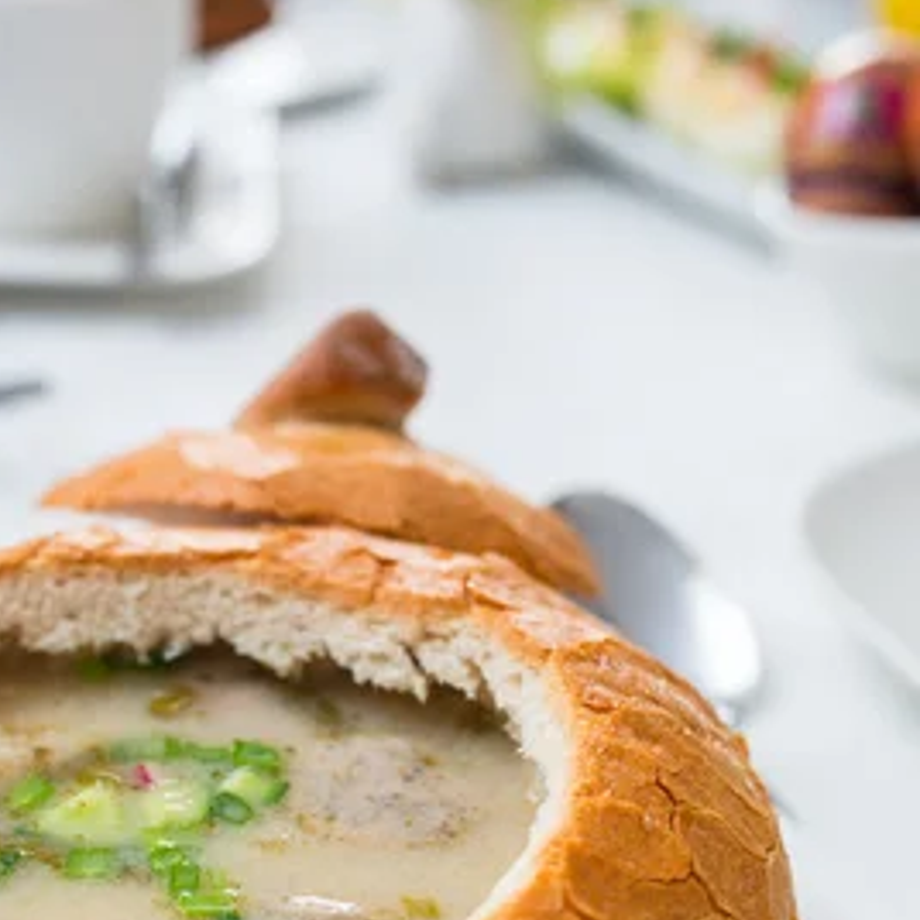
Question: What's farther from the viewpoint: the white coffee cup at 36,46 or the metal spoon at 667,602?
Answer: the white coffee cup

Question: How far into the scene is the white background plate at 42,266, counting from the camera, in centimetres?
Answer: 84.7 cm

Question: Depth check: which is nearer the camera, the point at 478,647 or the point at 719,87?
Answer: the point at 478,647

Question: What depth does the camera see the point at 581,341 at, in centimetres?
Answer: 83.9 cm

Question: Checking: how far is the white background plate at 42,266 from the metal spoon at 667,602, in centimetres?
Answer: 25.0 cm

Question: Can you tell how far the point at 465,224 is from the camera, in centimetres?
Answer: 91.9 cm

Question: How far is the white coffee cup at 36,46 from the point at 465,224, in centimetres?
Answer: 14.5 cm

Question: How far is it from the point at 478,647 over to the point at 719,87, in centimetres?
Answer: 42.8 cm

